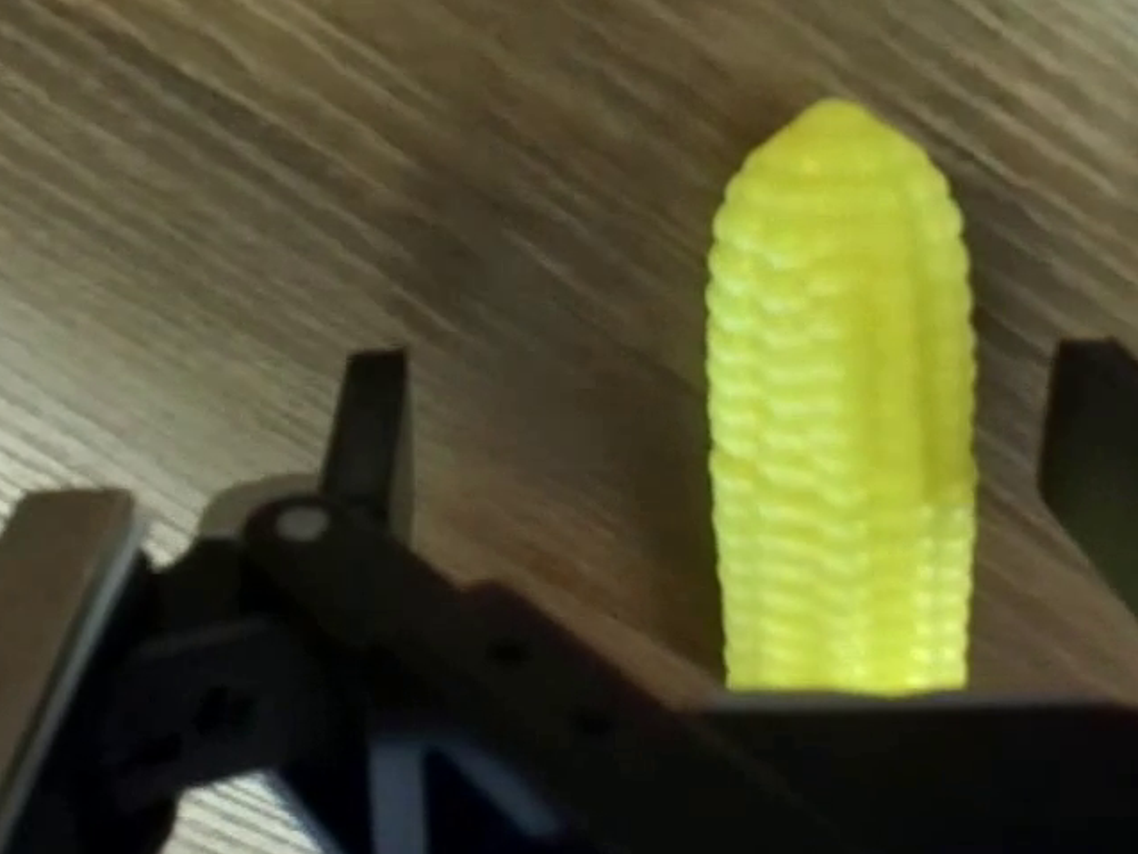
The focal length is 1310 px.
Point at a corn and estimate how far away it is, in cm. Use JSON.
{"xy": [844, 412], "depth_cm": 14.4}
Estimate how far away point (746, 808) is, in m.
0.075
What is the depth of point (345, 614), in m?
0.101
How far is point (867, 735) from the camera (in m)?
0.093
